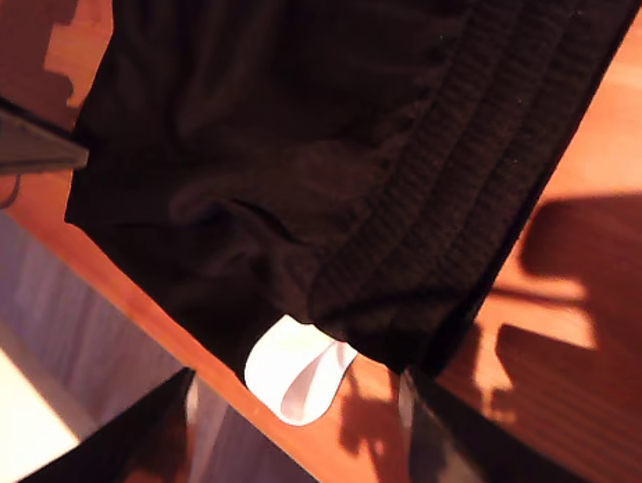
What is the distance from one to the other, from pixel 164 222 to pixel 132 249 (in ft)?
0.130

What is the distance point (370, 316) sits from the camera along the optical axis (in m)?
0.226

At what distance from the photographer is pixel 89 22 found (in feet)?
1.332

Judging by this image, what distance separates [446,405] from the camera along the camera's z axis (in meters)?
0.097

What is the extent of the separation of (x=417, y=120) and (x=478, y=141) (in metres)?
0.023

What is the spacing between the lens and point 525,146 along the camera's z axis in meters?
0.209

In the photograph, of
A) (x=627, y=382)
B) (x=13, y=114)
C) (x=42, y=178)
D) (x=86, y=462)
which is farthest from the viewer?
(x=42, y=178)

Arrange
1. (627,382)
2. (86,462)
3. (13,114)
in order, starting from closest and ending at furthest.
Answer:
(86,462) < (627,382) < (13,114)

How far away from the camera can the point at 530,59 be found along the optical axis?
8.22 inches

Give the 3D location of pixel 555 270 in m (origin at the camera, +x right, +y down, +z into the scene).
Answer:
(0.076, 0.010, 0.210)

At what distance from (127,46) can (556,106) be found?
227 mm

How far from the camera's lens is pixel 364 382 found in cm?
25.0

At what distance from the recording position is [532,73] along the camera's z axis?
208 millimetres

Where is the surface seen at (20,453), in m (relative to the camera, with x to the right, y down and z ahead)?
(-0.184, 0.129, 0.377)

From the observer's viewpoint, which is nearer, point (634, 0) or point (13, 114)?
point (634, 0)

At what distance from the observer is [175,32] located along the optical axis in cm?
31.0

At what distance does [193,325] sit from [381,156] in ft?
0.418

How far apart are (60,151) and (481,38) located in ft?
0.689

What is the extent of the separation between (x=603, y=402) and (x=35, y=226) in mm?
369

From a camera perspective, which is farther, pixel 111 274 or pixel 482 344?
pixel 111 274

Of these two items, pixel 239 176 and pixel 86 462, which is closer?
pixel 86 462

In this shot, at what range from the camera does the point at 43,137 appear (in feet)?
1.012

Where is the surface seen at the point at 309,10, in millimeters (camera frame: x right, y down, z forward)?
(-5, -97, 269)
